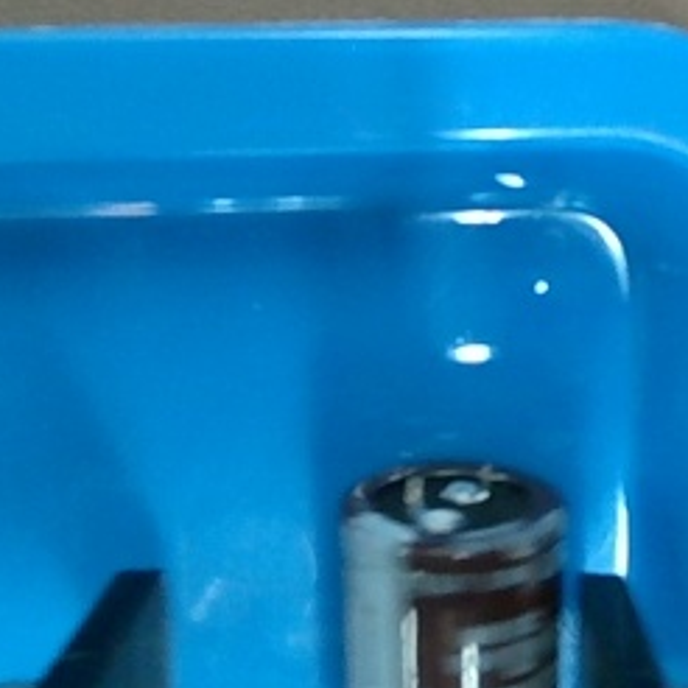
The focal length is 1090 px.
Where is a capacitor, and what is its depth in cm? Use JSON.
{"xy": [448, 546], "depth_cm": 13.1}
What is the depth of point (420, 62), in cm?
11.6
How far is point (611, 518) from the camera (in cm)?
16.3
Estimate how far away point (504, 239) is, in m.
0.154
